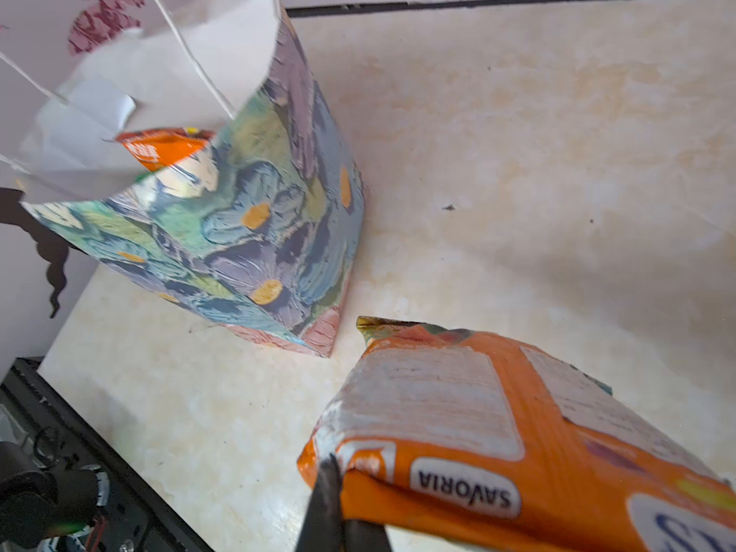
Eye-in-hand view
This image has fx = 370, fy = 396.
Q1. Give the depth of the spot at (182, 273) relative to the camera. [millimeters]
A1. ~256 millimeters

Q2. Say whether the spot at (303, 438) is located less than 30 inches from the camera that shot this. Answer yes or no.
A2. Yes

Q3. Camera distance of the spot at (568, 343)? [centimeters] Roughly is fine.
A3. ~34 centimeters

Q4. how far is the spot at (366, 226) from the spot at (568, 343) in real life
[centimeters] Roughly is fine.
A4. ~24 centimeters

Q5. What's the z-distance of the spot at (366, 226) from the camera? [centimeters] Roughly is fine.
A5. ~45 centimeters

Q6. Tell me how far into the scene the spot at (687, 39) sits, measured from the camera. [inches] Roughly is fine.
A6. ~16 inches

